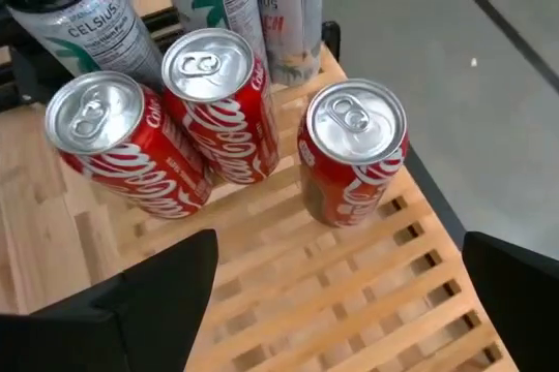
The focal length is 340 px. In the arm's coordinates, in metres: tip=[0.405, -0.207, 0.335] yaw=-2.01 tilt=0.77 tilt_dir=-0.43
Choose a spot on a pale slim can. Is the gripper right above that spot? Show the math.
Pale slim can: pixel (93, 37)
Spot straight below the gripper: (332, 295)
Error right in the image ≈ -0.135 m
Error up in the image ≈ 0.122 m
Image right, in the arm's axes = (cos(yaw), sin(yaw)) = (cos(-2.01), sin(-2.01)) = (-0.425, -0.905)
Image up, in the arm's axes = (-sin(yaw), cos(yaw)) = (0.905, -0.425)
Move = error right × image right + error up × image up = -0.135 × (-0.425, -0.905) + 0.122 × (0.905, -0.425) = (0.168, 0.070) m
Target = tip + move = (0.405, -0.207) + (0.168, 0.070) = (0.573, -0.137) m
Distance to move = √(0.168² + 0.070²) = 0.182 m
Lined up (within 0.02 m)? 0.182 ≥ 0.02, so no
